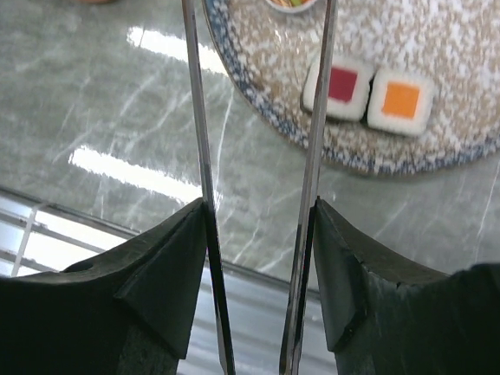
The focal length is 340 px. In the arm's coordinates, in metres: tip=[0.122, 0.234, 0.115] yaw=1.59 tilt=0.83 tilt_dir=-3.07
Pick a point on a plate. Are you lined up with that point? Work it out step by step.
Plate: at (458, 23)
Going straight down, the gripper lands at: (275, 182)
Offset right in the picture ≈ 0.131 m
Offset up in the picture ≈ 0.115 m
Picture right, in the arm's axes = (cos(yaw), sin(yaw)) = (cos(1.59), sin(1.59)) = (-0.019, 1.000)
Picture up, in the arm's axes = (-sin(yaw), cos(yaw)) = (-1.000, -0.019)
Move = offset right × picture right + offset up × picture up = 0.131 × (-0.019, 1.000) + 0.115 × (-1.000, -0.019) = (-0.117, 0.129) m
Target = tip + move = (0.122, 0.234) + (-0.117, 0.129) = (0.005, 0.363) m
Length of the move = √((-0.117)² + 0.129²) = 0.174 m
Lined up (within 0.02 m)? 0.174 ≥ 0.02, so no
